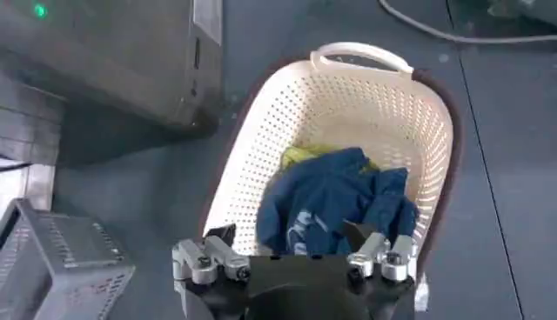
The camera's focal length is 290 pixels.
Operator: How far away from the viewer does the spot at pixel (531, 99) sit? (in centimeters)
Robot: The camera is 54.7 cm from the spot at pixel (531, 99).
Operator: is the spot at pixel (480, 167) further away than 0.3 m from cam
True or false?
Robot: True
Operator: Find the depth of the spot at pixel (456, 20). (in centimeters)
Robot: It's about 64.2 cm away.
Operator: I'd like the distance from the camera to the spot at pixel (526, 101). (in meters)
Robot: 0.549 m or so.
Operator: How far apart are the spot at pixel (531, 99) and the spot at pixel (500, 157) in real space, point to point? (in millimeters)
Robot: Best guess: 125 mm.
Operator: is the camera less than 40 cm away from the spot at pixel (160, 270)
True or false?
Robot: False
